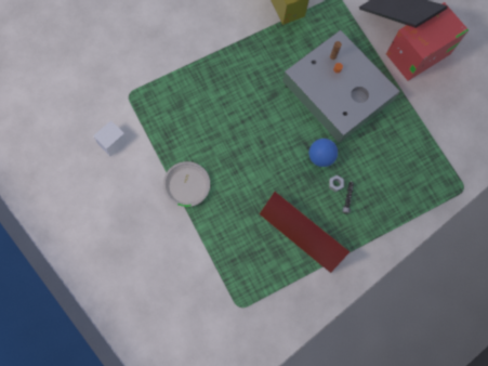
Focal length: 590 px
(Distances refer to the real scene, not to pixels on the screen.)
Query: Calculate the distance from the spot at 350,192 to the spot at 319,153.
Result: 7 centimetres
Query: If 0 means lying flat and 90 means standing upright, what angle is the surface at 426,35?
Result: 0 deg
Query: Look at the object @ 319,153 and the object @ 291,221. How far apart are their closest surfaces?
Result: 7 centimetres
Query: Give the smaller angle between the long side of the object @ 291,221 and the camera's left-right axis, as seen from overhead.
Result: 40 deg
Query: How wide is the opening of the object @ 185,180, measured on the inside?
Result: 6 centimetres
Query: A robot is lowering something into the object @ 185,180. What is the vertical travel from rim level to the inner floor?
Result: 1 centimetre
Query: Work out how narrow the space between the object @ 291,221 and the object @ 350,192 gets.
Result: 5 centimetres
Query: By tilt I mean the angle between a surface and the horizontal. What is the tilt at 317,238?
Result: 56 deg
